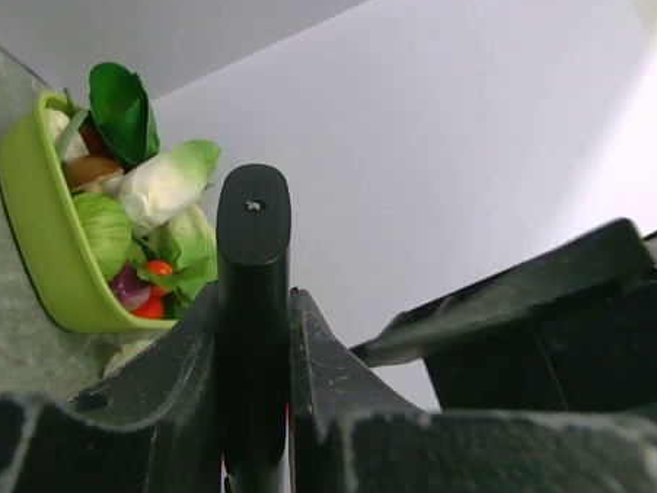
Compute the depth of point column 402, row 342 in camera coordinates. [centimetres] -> Roughly 19.4 cm
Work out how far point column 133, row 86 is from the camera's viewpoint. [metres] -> Roughly 0.663 m
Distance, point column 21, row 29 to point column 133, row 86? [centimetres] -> Roughly 20.5 cm
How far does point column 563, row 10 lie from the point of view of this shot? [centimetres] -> Roughly 91.1 cm
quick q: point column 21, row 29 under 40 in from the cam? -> Yep
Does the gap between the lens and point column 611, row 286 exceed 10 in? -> Nope
